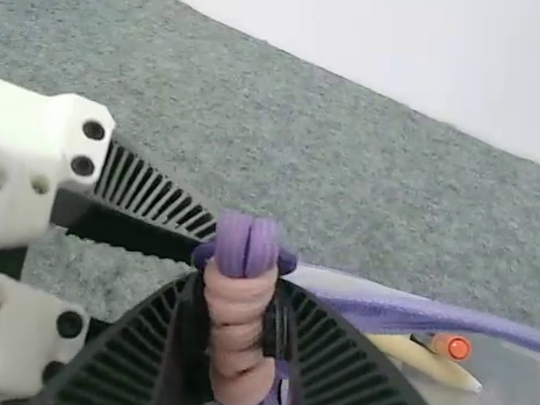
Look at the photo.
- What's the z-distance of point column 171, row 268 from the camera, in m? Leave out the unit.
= 0.34
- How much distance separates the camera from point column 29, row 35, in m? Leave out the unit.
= 0.48
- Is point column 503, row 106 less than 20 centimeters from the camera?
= no
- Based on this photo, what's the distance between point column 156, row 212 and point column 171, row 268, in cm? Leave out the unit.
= 19
